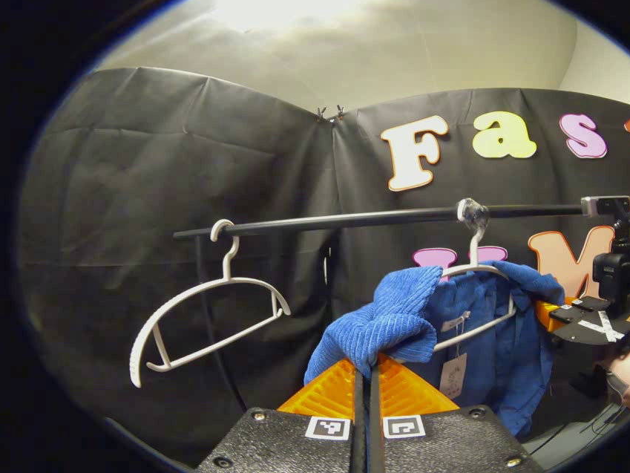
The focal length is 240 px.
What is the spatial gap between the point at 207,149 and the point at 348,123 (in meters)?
0.708

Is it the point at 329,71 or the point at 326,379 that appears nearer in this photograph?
the point at 326,379

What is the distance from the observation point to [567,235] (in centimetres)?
38.7

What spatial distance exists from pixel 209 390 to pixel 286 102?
1217 mm

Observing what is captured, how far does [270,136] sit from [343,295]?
2.439ft

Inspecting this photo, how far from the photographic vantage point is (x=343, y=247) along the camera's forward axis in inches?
36.59

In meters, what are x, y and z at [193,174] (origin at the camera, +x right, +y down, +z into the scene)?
(-0.355, -0.198, 0.595)

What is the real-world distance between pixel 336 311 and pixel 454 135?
896mm

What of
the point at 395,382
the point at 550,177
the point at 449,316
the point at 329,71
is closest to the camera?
the point at 395,382

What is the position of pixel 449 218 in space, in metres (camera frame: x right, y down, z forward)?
(0.153, -0.025, 0.241)

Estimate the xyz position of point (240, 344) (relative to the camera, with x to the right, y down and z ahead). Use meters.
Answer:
(-0.238, 0.350, 0.612)

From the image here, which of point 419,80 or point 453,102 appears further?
point 419,80

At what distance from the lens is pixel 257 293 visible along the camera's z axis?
2.295 feet

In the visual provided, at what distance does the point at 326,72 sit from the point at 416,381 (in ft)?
5.113

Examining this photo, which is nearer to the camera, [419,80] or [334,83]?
[419,80]

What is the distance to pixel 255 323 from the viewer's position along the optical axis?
669mm

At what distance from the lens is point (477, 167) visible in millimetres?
616

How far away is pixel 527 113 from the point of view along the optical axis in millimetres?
480

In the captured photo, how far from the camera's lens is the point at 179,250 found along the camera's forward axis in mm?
543

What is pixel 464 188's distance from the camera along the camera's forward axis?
64.4 cm

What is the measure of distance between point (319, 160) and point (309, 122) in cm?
22.4

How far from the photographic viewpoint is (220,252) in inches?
25.38

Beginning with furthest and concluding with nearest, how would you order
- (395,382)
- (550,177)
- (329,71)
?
(329,71)
(550,177)
(395,382)
